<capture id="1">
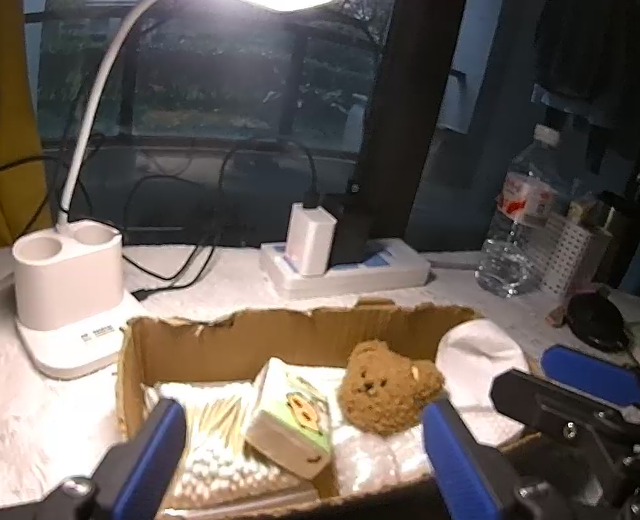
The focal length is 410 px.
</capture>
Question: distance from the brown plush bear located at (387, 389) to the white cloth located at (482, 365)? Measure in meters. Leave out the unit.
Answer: 0.087

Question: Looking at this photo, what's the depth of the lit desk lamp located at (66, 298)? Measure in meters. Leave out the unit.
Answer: 0.256

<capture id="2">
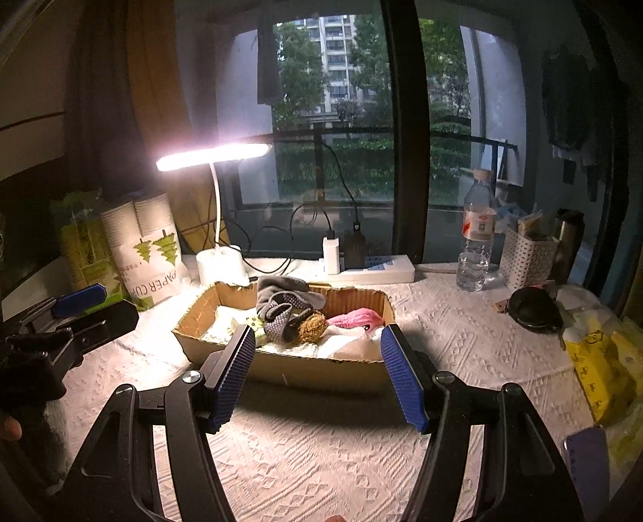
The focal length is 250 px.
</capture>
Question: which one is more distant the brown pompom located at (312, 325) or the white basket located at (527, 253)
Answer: white basket

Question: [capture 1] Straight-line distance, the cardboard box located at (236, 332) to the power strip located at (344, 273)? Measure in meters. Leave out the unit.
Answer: 0.186

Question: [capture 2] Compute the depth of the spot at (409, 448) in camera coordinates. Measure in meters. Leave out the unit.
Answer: 0.179

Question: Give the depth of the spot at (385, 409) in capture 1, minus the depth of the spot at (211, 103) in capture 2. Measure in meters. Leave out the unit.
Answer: -0.275

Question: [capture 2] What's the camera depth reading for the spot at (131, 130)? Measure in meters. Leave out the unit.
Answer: 0.380

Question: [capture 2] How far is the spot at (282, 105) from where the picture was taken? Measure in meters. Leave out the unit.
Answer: 0.504

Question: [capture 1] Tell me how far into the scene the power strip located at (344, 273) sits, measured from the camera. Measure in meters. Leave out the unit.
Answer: 0.408

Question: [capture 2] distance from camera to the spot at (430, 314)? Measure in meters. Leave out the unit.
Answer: 0.362

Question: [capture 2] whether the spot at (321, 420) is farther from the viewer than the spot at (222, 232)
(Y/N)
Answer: N.

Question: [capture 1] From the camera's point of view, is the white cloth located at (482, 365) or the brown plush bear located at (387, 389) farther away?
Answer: white cloth

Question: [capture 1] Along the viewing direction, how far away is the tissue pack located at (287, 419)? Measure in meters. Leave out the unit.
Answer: 0.190

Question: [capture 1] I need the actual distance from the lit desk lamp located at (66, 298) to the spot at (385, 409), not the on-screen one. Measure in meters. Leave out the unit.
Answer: 0.234

